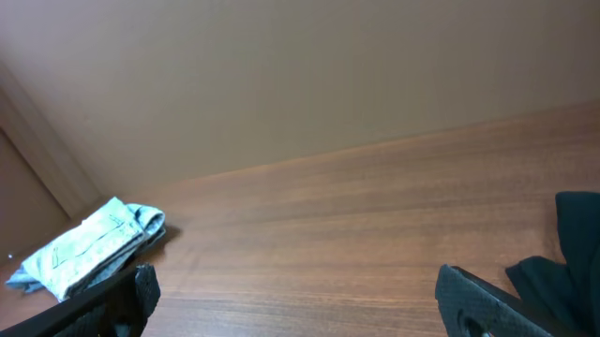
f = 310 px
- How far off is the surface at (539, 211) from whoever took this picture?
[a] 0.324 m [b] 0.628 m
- a
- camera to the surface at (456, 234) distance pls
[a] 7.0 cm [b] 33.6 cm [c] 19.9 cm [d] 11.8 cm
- b
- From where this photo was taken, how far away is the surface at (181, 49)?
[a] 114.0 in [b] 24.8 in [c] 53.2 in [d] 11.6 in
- b
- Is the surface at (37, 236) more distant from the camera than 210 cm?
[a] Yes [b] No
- b
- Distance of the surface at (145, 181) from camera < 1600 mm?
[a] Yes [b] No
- a
